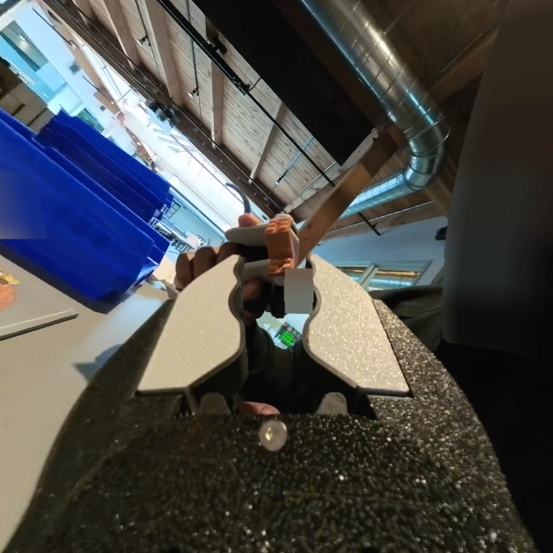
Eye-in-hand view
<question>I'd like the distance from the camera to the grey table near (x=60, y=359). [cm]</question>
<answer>Roughly 17.7 cm from the viewpoint.</answer>
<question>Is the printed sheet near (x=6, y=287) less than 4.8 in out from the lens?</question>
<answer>No</answer>
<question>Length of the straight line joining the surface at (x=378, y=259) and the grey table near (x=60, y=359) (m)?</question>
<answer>roughly 3.558 m</answer>
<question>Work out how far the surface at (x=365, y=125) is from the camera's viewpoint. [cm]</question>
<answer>Estimated at 220.6 cm.</answer>
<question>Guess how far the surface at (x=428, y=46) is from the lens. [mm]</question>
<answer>I'd estimate 1868 mm.</answer>
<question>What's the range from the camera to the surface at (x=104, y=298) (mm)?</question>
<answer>Somewhere near 310 mm.</answer>
